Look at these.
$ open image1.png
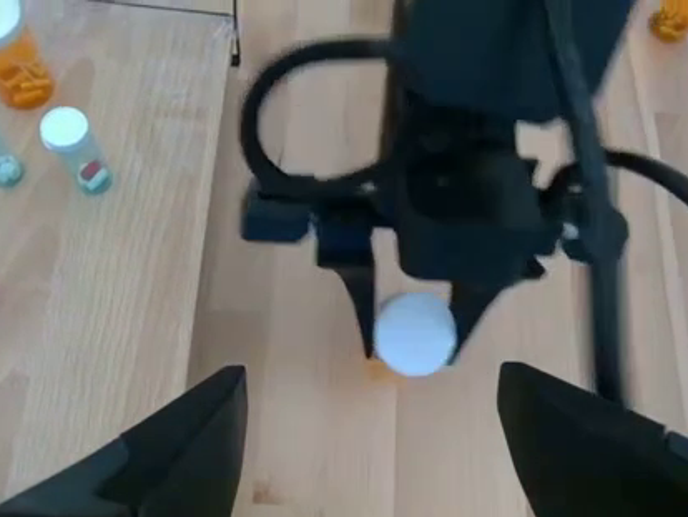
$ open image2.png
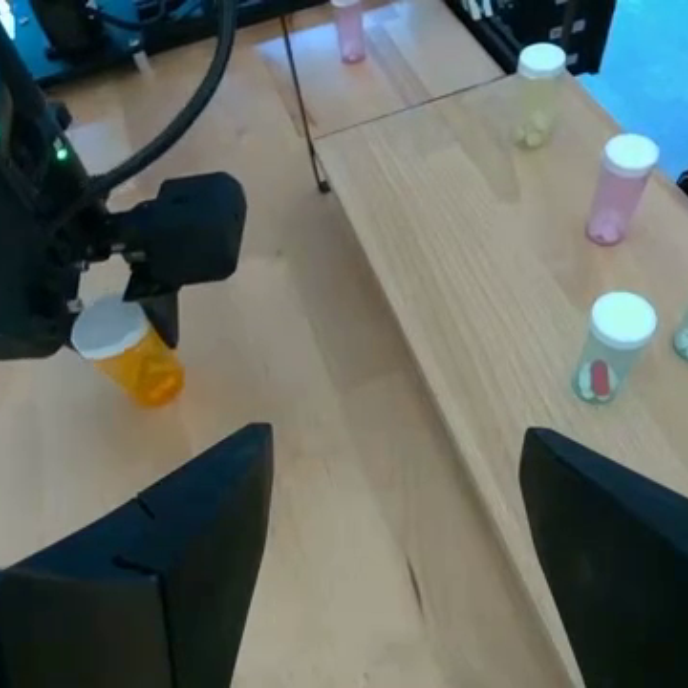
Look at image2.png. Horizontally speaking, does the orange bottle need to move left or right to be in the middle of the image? Right.
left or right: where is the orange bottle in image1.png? Left.
